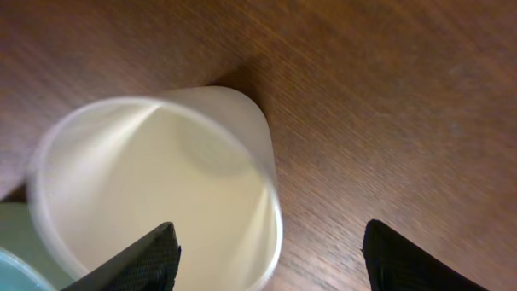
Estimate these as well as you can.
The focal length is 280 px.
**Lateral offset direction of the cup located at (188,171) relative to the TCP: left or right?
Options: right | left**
left

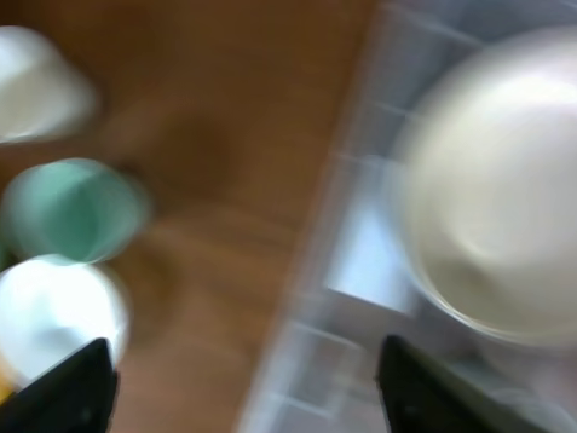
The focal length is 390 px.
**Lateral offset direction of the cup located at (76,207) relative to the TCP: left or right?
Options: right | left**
left

